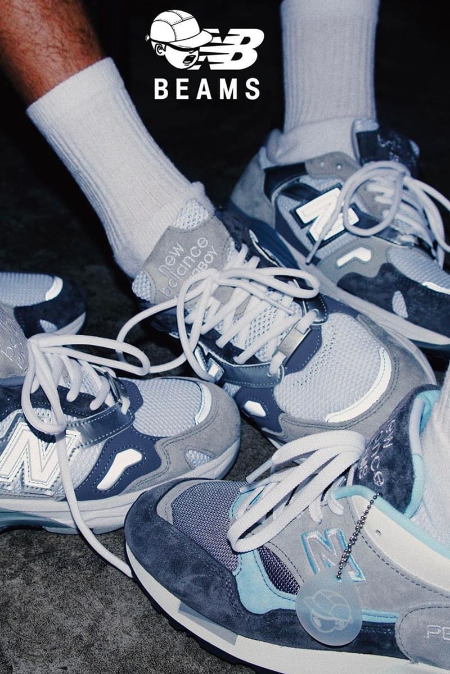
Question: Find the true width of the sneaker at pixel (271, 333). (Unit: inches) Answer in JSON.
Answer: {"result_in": 4.0}

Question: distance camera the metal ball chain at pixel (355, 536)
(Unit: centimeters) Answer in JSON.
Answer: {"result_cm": 59.8}

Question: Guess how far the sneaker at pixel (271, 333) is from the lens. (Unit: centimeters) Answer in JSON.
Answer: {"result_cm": 73.3}

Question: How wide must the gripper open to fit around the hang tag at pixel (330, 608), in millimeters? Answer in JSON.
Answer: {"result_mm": 37}

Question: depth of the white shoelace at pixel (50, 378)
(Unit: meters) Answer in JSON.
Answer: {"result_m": 0.670}

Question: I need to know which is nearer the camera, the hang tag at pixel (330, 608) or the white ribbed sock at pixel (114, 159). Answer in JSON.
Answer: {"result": "hang tag"}

